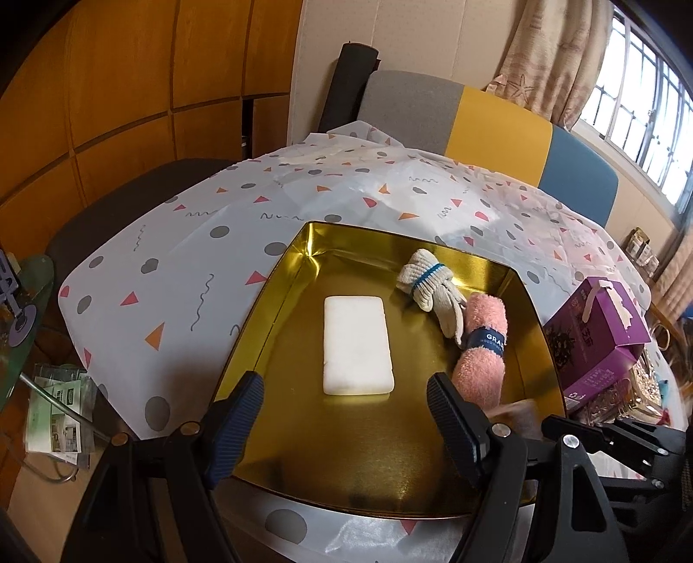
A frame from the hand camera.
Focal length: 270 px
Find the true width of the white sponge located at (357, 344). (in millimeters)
57 millimeters, roughly.

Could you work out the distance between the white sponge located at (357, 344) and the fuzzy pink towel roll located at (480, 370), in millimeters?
Straight line: 107 millimeters.

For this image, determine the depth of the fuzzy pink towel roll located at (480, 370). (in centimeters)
About 19.4 centimeters.

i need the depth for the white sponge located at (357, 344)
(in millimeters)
That's 227 millimeters.

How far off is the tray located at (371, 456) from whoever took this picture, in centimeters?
18.1 centimeters or so.

